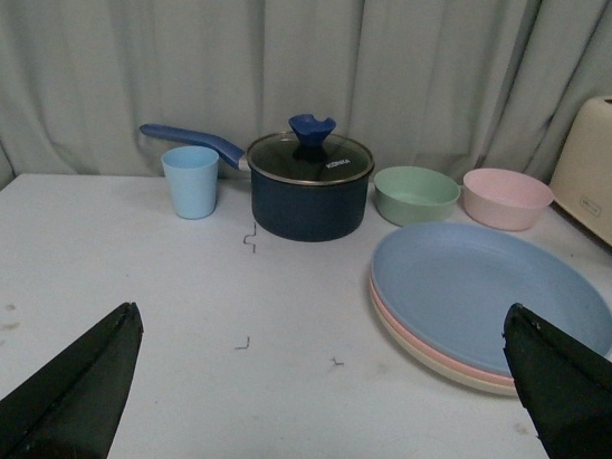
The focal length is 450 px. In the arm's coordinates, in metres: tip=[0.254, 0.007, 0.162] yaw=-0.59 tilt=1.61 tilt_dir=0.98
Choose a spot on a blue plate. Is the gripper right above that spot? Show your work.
Blue plate: at (450, 279)
Going straight down, the gripper lands: below the image
Error right in the image ≈ 0.202 m
Error up in the image ≈ 0.326 m
Image right, in the arm's axes = (cos(yaw), sin(yaw)) = (cos(-0.59), sin(-0.59)) = (0.831, -0.556)
Image up, in the arm's axes = (-sin(yaw), cos(yaw)) = (0.556, 0.831)
Move = error right × image right + error up × image up = 0.202 × (0.831, -0.556) + 0.326 × (0.556, 0.831) = (0.349, 0.159) m
New position = tip + move = (0.254, 0.007) + (0.349, 0.159) = (0.603, 0.166) m
Distance to move = √(0.349² + 0.159²) = 0.384 m
Lined up (within 0.02 m)? 0.384 ≥ 0.02, so no
